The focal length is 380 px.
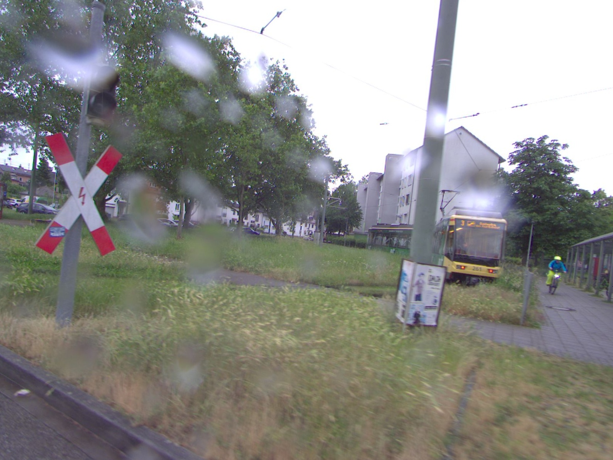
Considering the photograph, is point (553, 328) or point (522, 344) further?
point (553, 328)

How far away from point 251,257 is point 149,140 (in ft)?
32.1

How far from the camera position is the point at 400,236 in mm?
34337

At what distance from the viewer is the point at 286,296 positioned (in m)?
6.08

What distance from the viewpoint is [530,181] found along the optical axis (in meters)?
36.9

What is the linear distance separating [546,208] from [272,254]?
2829 cm

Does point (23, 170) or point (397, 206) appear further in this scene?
point (397, 206)

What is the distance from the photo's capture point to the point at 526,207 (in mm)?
36624

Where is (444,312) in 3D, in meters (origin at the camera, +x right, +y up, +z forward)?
(2.04, -1.19, 5.72)

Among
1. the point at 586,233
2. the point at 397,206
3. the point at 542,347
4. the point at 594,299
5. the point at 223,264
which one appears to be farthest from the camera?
the point at 397,206

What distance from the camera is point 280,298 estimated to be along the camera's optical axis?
5831mm

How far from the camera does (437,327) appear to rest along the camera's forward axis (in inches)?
226

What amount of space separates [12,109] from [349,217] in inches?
2269

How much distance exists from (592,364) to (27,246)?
1125cm

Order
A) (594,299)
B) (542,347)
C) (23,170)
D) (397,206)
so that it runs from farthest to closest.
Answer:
(397,206) > (594,299) > (542,347) > (23,170)

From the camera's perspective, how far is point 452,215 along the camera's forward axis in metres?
16.7

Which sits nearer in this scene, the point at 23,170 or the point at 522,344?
the point at 23,170

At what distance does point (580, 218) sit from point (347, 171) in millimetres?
22385

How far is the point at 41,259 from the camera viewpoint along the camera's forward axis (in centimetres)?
823

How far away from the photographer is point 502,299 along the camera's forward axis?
9.01 metres

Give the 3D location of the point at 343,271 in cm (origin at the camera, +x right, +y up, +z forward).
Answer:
(121, -136, 1276)

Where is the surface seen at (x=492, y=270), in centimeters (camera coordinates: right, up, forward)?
(725, -152, 1524)

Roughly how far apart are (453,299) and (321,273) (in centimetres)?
429
